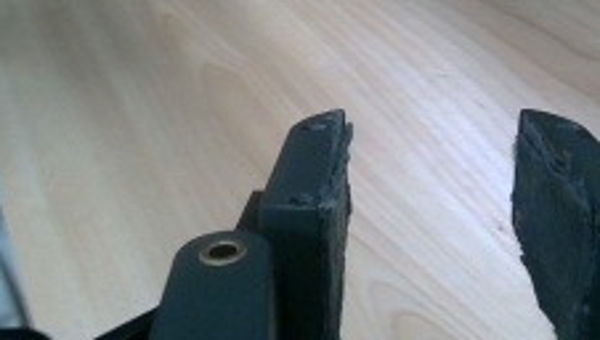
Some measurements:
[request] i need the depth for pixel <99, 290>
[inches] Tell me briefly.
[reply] Depth: 10.7 inches.
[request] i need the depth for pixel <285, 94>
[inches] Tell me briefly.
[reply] Depth: 11.2 inches.
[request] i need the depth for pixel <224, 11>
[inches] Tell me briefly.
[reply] Depth: 13.1 inches.
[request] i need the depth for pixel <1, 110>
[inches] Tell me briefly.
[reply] Depth: 14.5 inches.
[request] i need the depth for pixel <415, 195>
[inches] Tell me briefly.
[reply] Depth: 9.0 inches.
